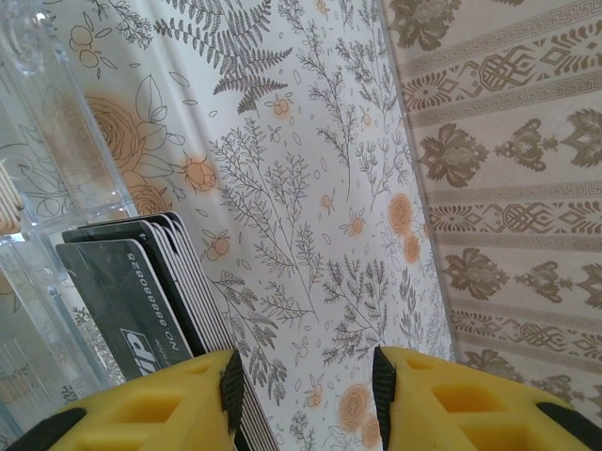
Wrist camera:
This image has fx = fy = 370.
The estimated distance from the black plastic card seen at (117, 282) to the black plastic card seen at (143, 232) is 2.0 cm.
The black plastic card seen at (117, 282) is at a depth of 9.3 cm.
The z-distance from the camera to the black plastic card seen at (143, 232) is 8.4 cm.
